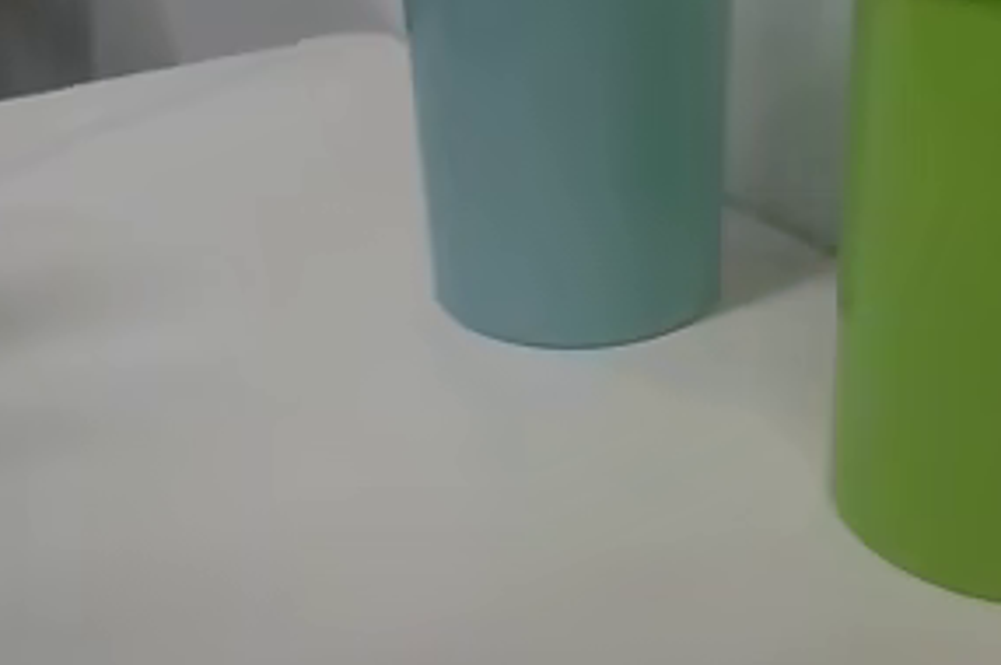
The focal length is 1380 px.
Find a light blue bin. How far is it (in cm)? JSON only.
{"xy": [568, 22], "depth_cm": 58.1}
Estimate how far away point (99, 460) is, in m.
0.58
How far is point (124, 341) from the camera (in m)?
0.67
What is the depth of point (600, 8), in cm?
57.9
